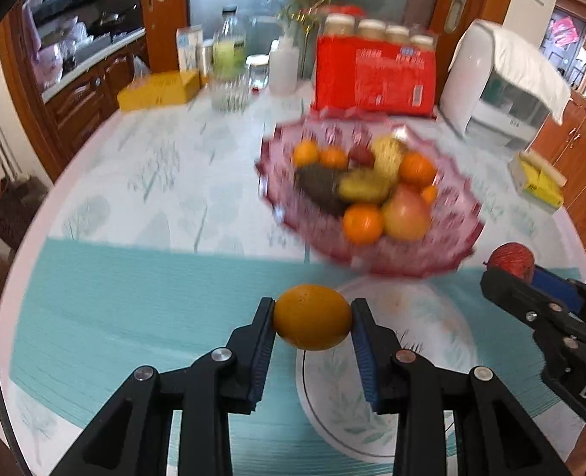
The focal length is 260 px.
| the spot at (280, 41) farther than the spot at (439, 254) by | 0.187 meters |
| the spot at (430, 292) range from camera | 0.274 meters |
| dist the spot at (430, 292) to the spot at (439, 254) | 0.056 meters |
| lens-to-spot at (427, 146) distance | 0.339 meters |
